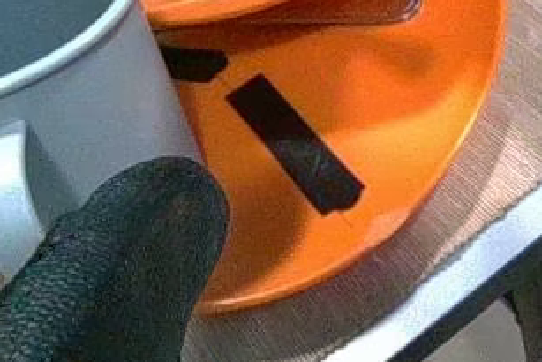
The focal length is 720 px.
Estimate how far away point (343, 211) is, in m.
0.237
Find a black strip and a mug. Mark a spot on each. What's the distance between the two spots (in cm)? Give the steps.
Black strip: at (332, 188), depth ≈ 24.5 cm
Mug: at (15, 76), depth ≈ 16.8 cm
Offset in the image plane ≈ 7.6 cm
Depth offset = 24.5 - 16.8 = 7.7 cm
Straight-line distance = sqrt(offset in the image plane^2 + depth offset^2) = sqrt(7.6^2 + 7.7^2) = 10.8 cm
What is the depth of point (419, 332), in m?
0.219
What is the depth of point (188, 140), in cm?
23.3
